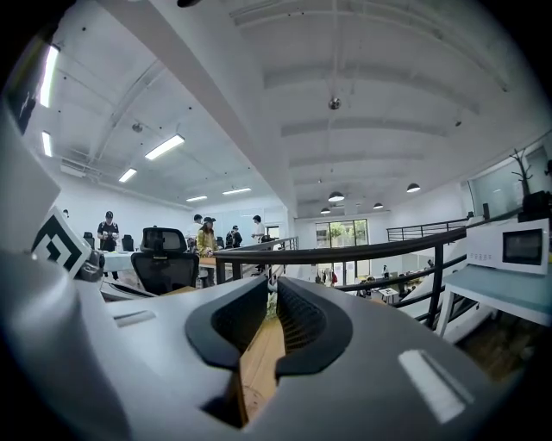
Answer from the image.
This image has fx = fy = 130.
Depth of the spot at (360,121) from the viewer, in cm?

About 251.5 centimeters.

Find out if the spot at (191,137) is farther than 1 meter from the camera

Yes.

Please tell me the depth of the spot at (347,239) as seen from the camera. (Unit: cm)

About 596.0 centimeters.

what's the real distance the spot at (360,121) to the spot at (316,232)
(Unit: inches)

About 201.1 inches.

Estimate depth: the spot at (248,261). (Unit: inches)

About 31.7 inches.

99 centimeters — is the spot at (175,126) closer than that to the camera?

No.

